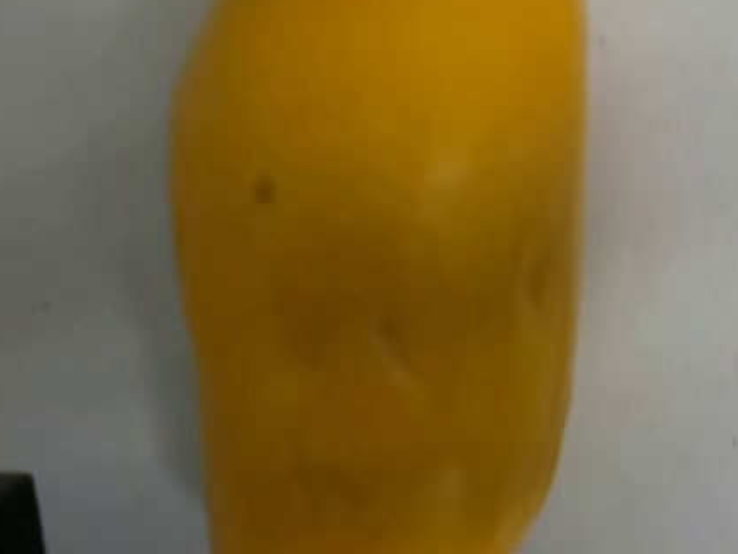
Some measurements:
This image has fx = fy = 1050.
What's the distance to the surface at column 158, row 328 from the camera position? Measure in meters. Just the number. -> 0.205
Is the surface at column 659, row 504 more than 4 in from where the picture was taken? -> yes
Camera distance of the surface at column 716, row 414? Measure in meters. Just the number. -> 0.191
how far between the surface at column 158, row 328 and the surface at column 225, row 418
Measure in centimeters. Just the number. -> 5.3
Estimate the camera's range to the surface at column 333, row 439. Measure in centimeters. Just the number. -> 14.8
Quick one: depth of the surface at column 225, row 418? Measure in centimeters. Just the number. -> 15.7
